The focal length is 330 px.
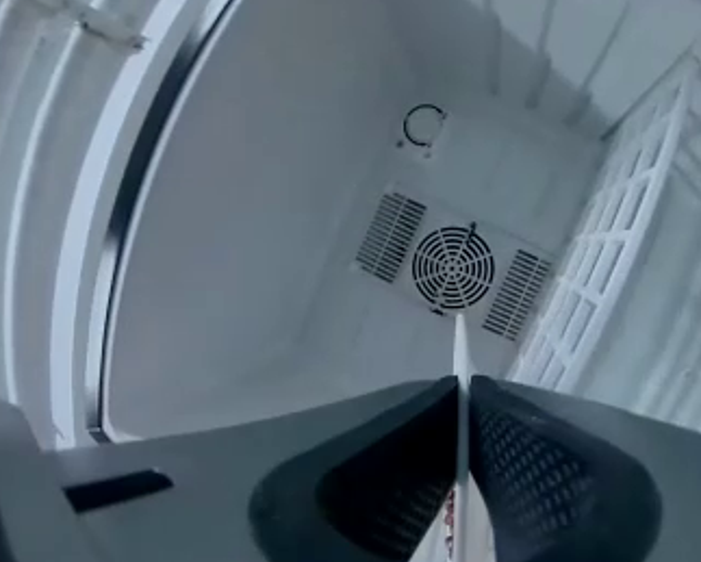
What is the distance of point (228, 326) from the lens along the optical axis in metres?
0.283

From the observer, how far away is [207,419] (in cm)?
26.2

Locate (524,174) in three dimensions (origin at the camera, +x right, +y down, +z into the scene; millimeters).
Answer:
(162, -100, 271)

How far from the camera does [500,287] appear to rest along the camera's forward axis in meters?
0.295

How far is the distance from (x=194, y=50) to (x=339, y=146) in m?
0.155

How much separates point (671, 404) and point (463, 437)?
271 mm

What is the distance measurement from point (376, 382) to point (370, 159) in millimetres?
235

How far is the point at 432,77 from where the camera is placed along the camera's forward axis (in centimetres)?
28.2

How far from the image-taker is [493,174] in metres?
0.283

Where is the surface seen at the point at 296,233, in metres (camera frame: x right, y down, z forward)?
(-0.049, -0.042, 0.306)

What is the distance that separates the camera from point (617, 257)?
0.392ft

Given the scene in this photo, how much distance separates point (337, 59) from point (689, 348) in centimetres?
40.3

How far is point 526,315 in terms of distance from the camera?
0.947ft

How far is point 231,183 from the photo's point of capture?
214 mm

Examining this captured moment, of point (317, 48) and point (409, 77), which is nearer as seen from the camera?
point (317, 48)

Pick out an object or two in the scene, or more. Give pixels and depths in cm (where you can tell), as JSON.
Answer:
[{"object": "wire shelf", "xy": [645, 200]}, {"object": "round fan grille", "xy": [452, 267], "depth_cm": 31.0}, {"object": "plate", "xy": [452, 545]}]

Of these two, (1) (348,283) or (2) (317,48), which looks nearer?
(2) (317,48)

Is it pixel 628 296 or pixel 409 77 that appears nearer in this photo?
pixel 628 296
